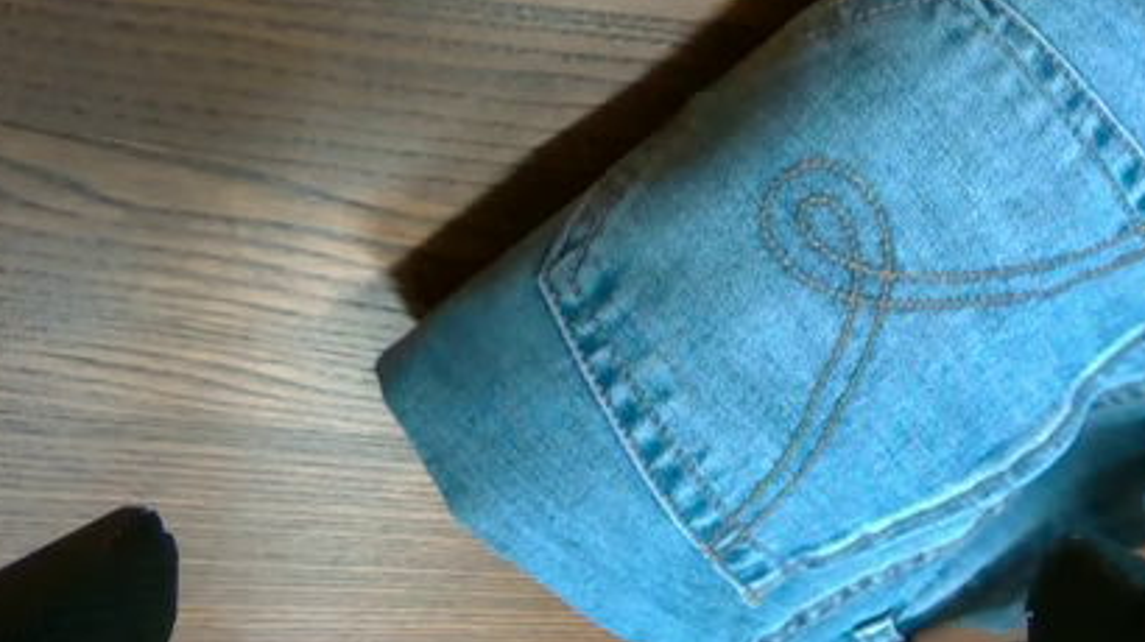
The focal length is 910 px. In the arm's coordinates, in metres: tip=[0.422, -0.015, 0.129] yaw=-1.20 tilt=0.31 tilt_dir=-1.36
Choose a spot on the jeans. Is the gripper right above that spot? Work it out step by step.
Jeans: at (945, 297)
Where the gripper would land: (426, 110)
Gap right in the image ~ 0.102 m
Gap up in the image ~ -0.032 m
Image right, in the arm's axes = (cos(yaw), sin(yaw)) = (cos(-1.20), sin(-1.20)) = (0.362, -0.932)
Image up, in the arm's axes = (-sin(yaw), cos(yaw)) = (0.932, 0.362)
Move = gap right * image right + gap up * image up = 0.102 * (0.362, -0.932) + (-0.032) * (0.932, 0.362) = (0.007, -0.107) m
New position = tip + move = (0.422, -0.015) + (0.007, -0.107) = (0.429, -0.122) m
Length of the move = sqrt(0.007**2 + (-0.107)**2) = 0.107 m
Lined up (within 0.02 m)? 0.107 >= 0.02, so no
